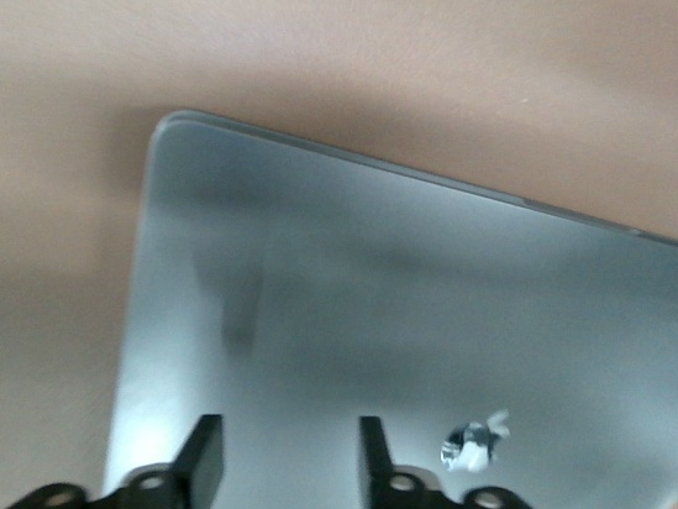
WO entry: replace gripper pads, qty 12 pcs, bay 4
Prompt: If you stretched a string from the lid near x=414, y=294 straight to point x=600, y=142, how long would it be? (in cm)
Response: Straight line: 8.6 cm.

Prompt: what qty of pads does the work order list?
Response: 12 pcs

Prompt: Can you tell if point x=456, y=105 is closer to the camera than point x=472, y=454? Write 1 for yes and 0 for no.
Response: 1

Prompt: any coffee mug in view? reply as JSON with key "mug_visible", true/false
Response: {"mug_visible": false}

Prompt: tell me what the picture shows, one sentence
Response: A closed silver-grey laptop with a shiny logo lies on a plain tan surface, with two black gripper fingers at the bottom edge.

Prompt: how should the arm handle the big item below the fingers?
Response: gently, without scratching or pressing it

